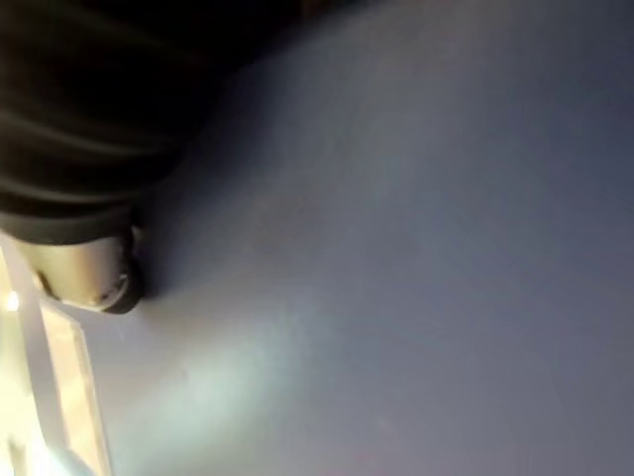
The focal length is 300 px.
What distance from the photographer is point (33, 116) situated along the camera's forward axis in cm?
10.0

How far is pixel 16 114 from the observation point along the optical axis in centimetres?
10.1

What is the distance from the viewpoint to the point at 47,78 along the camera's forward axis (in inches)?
3.72

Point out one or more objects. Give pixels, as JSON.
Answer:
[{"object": "folder", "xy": [396, 248]}]

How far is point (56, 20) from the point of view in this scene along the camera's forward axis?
96 mm
